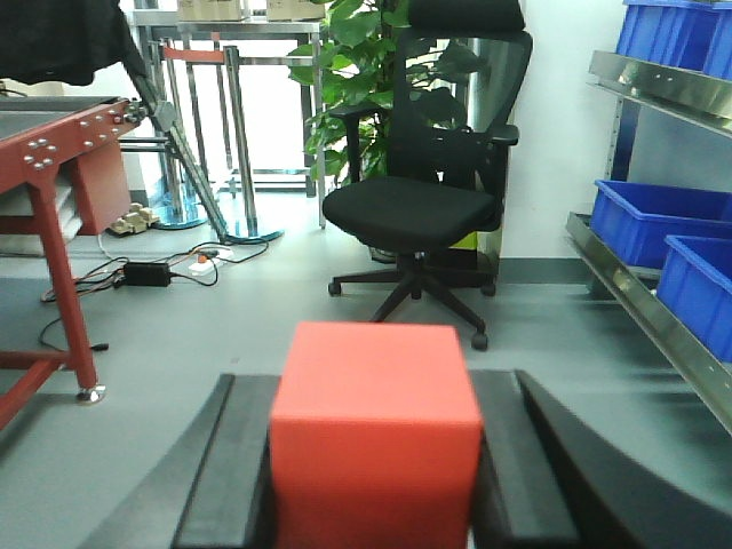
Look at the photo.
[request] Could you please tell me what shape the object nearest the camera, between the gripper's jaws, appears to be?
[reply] It looks like a block with a roughly rectangular outline and rounded corners.
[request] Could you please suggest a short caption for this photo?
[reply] A gripper's view of a workshop
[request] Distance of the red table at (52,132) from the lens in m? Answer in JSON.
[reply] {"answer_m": 1.45}
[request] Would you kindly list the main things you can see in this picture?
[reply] I can see a swivel chair, a leafy plant, blue bins on metal shelving, a red-framed table, some cables and a red object close to the camera.
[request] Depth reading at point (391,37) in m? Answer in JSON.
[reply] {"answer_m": 2.32}
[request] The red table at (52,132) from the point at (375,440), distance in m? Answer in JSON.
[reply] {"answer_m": 1.62}
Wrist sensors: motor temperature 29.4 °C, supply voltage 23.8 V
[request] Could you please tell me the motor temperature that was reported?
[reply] The reported motor temperature is 29.4 °C.
